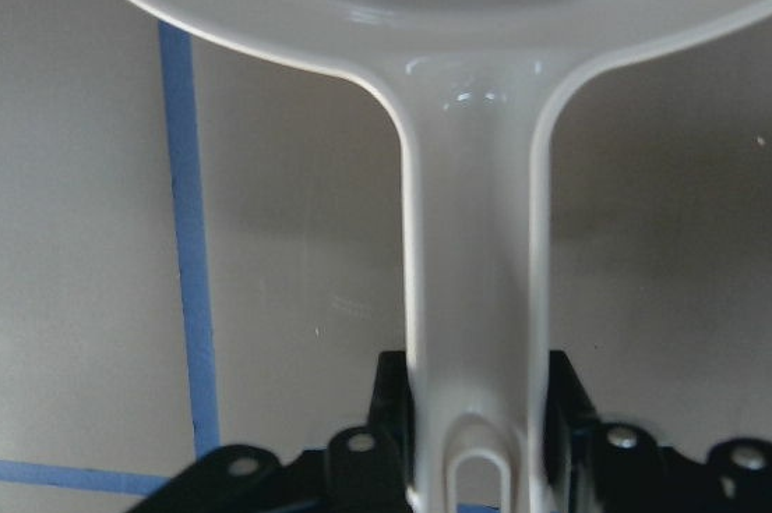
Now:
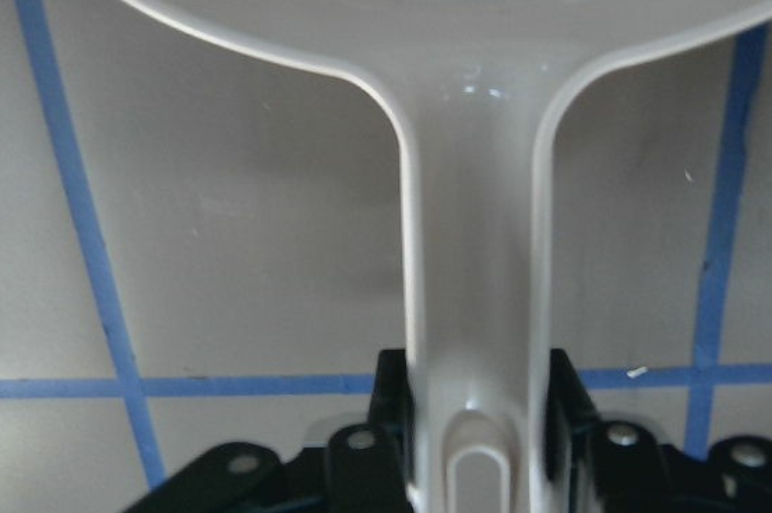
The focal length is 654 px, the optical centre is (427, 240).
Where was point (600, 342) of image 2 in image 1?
hidden
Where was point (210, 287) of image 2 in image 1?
[322, 390]
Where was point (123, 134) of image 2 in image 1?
[257, 218]
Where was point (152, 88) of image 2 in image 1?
[299, 172]
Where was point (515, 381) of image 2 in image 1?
moved
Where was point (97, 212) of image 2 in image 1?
[210, 297]
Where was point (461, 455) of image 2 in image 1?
moved
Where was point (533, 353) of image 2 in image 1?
moved
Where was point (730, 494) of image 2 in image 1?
on the gripper
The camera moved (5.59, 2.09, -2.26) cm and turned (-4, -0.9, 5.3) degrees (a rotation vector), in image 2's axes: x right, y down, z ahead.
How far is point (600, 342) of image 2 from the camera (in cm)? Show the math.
Match in image 1: hidden, so can't triangulate
Estimated depth ≈ 25.7 cm
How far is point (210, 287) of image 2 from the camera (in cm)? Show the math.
Match in image 1: (322, 390)
Lens distortion: small
Corrected for the turn = (322, 390) rotated by (4, 0.9, -5.3) degrees = (346, 351)
Parallax in x = 346 − 210 = 136 px
Pixels from centre = 346 − 427 = -81 px
Depth = (focal length × move right − pixels from centre × move ahead) ÷ parallax = (654 × 5.59 − (-81) × (-2.26)) ÷ 136 = (3655.86 − 183.06) ÷ 136 = 3472.8 ÷ 136 = 25.5 cm
